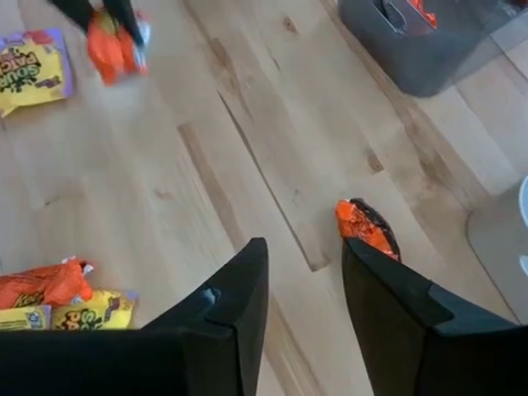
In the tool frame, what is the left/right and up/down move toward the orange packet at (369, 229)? It's 52 mm to the right and 55 mm down.
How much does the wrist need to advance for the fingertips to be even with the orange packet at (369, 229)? Roughly 131 mm.
